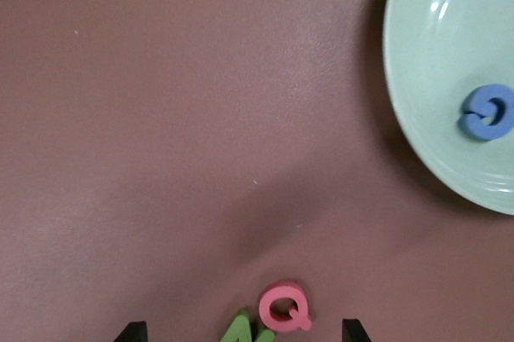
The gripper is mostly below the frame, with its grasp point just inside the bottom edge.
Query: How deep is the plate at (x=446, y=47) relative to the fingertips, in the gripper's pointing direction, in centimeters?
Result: 4.4
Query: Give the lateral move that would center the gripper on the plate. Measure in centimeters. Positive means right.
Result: 11.6
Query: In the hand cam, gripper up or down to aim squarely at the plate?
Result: up
